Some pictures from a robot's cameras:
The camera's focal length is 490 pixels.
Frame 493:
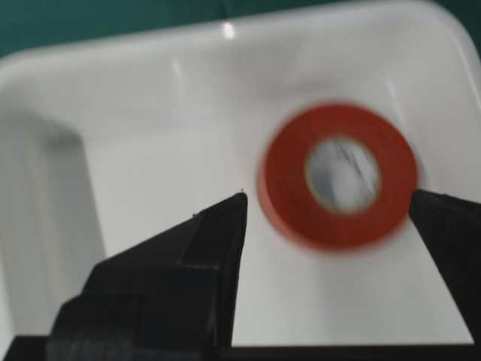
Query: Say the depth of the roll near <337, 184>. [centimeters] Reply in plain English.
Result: 22.8 centimetres.
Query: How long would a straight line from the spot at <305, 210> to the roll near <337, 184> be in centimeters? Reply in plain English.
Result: Somewhere around 2.7 centimetres.
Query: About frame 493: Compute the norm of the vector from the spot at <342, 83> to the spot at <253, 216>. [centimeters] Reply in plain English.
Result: The distance is about 8.5 centimetres.
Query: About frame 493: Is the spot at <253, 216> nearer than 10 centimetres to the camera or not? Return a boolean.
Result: false
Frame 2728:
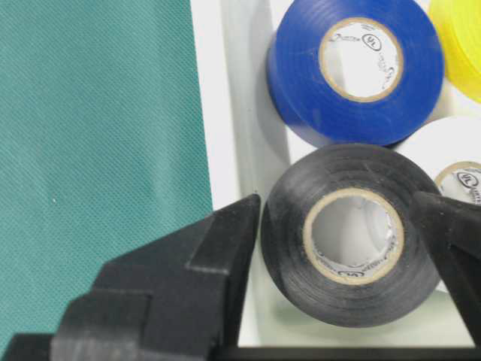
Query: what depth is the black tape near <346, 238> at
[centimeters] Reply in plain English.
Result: About 21.3 centimetres.
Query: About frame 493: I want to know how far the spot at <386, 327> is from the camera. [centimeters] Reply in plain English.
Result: 23.6 centimetres, roughly.
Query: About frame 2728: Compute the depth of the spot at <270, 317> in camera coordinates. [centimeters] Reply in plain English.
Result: It's 20.1 centimetres away.
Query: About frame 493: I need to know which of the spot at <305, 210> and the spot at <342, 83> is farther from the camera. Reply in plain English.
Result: Looks like the spot at <342, 83>.
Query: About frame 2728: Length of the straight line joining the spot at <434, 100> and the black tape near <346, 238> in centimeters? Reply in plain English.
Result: My estimate is 7.3 centimetres.
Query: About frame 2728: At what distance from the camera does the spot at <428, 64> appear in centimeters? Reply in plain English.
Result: Its depth is about 22.0 centimetres.
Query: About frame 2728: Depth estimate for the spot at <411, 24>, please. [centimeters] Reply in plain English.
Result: Approximately 22.2 centimetres.
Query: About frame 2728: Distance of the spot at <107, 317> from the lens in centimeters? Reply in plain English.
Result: Roughly 7.5 centimetres from the viewpoint.
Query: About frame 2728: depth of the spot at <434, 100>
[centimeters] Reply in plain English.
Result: About 21.7 centimetres from the camera.
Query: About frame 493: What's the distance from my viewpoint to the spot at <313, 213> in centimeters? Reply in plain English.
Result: The camera is 21.2 centimetres from the spot at <313, 213>.
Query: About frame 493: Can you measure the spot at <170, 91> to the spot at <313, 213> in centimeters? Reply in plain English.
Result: Estimated: 8.7 centimetres.
